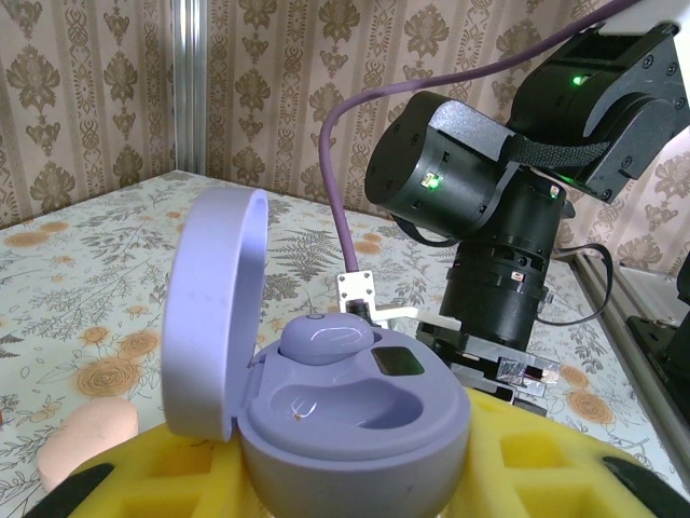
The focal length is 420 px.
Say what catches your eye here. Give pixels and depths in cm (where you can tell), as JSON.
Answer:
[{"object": "purple cable", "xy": [332, 185]}, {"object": "charging case", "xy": [361, 432], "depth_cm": 5.8}]

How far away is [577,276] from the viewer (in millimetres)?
649

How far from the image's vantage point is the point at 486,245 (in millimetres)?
252

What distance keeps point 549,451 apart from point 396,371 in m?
0.03

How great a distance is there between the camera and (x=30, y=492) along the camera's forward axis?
0.23 meters

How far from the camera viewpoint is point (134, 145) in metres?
0.69

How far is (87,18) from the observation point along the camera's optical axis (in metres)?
0.55

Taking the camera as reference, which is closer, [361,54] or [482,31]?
[482,31]

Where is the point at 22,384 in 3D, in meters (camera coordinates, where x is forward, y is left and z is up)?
(0.296, 0.233, -0.089)

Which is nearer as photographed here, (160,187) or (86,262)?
(86,262)

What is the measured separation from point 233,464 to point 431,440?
2.9cm

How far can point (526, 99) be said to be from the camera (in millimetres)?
260

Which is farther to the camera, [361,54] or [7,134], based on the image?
[361,54]

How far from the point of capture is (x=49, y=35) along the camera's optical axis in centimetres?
50.3

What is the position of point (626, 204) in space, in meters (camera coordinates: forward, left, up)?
(0.664, -0.444, 0.088)

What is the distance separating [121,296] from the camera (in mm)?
407

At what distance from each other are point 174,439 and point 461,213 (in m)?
0.19

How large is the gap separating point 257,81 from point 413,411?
0.77 m
